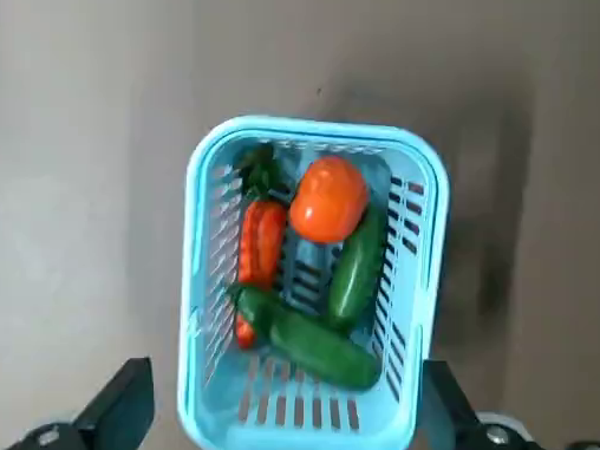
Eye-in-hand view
1. Break down the path from the hand to the round orange-red tomato near (328, 199) into its three gripper-frame parts.
2.0 centimeters right, 2.8 centimeters up and 26.8 centimeters forward.
2. The light-blue plastic lattice basket near (203, 308) — left of the gripper or not? Write 1 for yes and 0 for no.
1
3. In the approach direction, what's the distance between the fingertips and the light-blue plastic lattice basket near (203, 308)?
21.5 centimeters.
